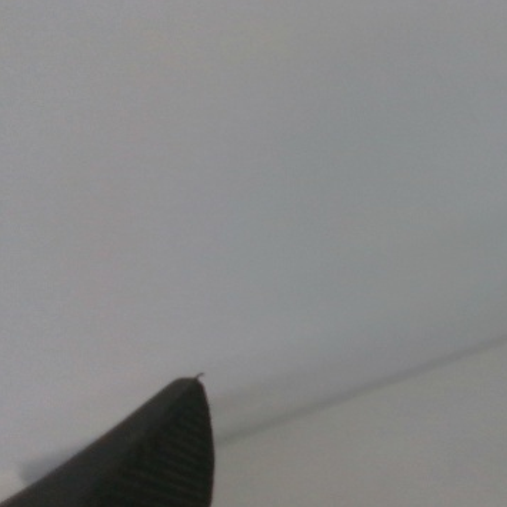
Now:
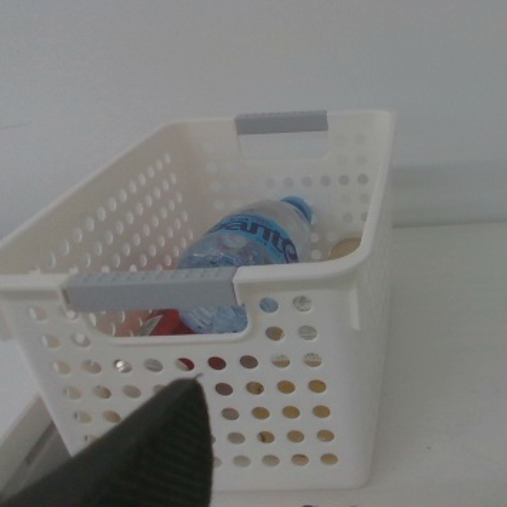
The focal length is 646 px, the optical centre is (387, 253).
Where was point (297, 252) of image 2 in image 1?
out of view
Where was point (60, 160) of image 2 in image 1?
out of view
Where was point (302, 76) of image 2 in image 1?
[89, 371]
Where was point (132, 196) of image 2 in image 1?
out of view
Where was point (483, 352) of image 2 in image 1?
out of view
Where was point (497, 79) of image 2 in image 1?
[282, 317]
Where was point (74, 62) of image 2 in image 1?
out of view
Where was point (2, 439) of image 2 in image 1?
out of view
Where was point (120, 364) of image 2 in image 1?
out of view
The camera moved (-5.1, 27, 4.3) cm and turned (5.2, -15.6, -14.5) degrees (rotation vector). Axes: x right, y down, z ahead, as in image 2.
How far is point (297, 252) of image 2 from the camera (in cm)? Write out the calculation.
Same point in image 1: out of view, so can't triangulate
Estimated depth ≈ 40.9 cm
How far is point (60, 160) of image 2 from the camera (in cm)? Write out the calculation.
Same point in image 1: out of view, so can't triangulate
Estimated depth ≈ 62.3 cm
